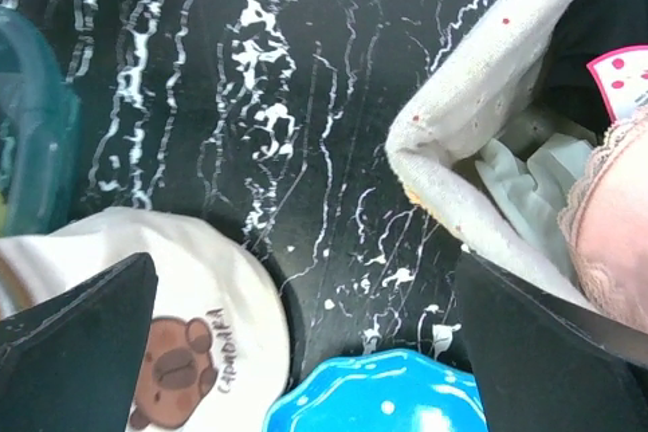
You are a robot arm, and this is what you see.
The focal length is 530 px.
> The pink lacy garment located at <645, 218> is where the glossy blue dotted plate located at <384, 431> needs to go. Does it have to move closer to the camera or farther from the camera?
Closer
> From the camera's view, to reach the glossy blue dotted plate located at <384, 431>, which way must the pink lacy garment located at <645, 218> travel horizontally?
Left
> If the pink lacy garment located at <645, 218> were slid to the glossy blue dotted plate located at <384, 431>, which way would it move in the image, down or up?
Down
